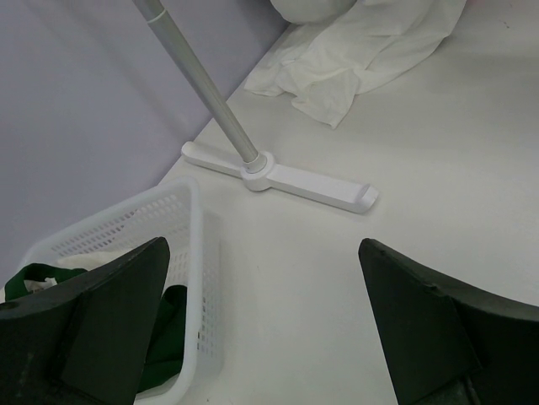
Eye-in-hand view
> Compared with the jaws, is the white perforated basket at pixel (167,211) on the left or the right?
Hmm, left.
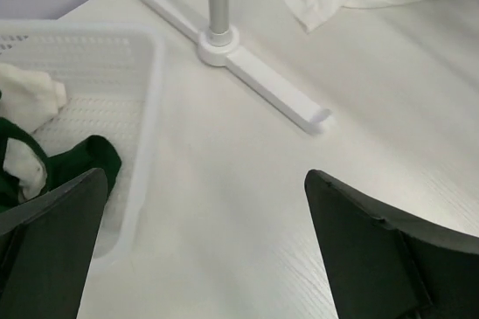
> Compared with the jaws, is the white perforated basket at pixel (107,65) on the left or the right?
Hmm, left.
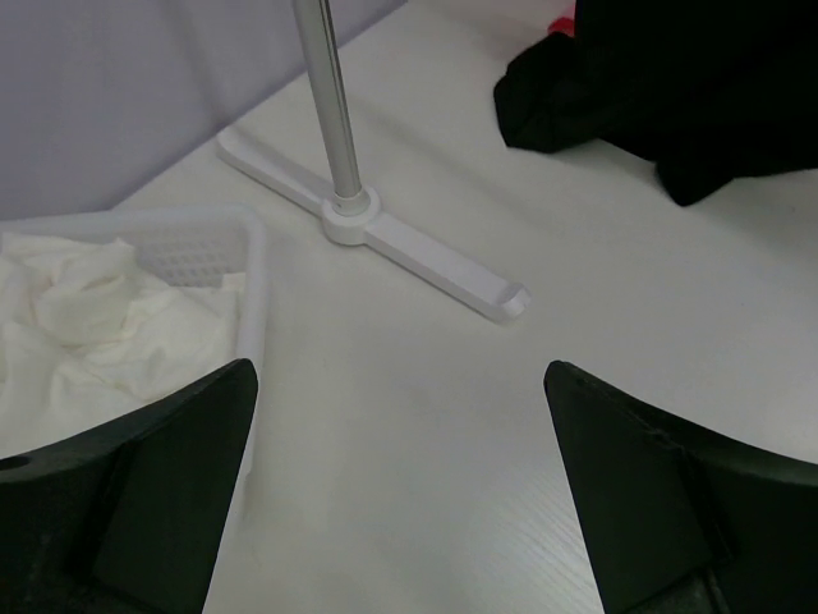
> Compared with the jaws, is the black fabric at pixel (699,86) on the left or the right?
Hmm, right.
